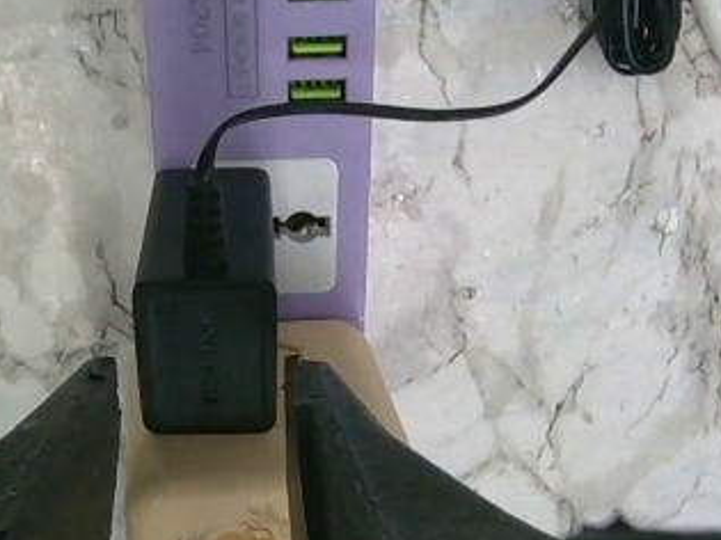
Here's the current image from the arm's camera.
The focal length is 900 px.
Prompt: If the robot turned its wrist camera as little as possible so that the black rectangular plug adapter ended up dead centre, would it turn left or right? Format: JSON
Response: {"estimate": "left"}

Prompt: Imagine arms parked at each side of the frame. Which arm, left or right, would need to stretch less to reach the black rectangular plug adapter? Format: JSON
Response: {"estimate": "left"}

